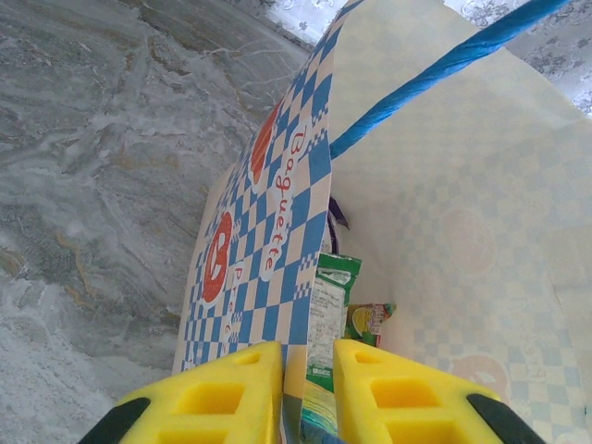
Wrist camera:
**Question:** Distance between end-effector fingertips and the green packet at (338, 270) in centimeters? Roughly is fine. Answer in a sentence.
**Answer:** Right now, the green packet at (338, 270) is 21 centimetres from the gripper tips.

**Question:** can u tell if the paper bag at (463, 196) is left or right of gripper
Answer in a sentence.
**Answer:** In this image, the paper bag sits on the gripper's right.

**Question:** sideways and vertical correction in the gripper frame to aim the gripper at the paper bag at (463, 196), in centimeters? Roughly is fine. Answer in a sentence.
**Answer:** Aligning the claw with the paper bag at (463, 196) in the gripper's frame takes 12 centimetres to the right and 3 centimetres down.

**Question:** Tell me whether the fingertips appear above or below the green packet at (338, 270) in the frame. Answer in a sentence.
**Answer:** The fingertips appear below the green packet at (338, 270) in the frame.

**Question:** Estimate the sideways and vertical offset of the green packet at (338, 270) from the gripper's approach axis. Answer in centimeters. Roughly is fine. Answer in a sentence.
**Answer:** To line the gripper up with the green packet at (338, 270) in its own frame, it should move 3 centimetres to the right and 10 centimetres down.

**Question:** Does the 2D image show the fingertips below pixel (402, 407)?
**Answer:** No.

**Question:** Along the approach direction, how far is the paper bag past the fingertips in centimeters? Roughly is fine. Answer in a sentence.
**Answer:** Measured along the approach axis, the fingertips are short of the paper bag by 20 centimetres.

